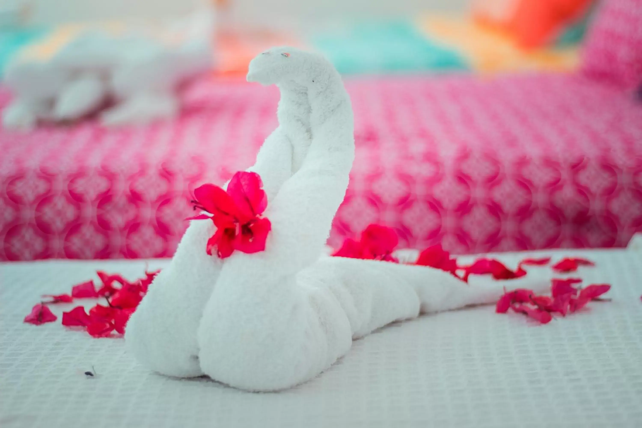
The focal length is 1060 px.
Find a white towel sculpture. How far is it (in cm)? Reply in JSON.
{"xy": [292, 272], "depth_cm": 114.1}
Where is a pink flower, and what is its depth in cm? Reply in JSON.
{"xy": [235, 214], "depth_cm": 113.0}
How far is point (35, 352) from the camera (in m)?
1.254
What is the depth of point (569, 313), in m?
1.365
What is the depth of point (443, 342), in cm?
127.8
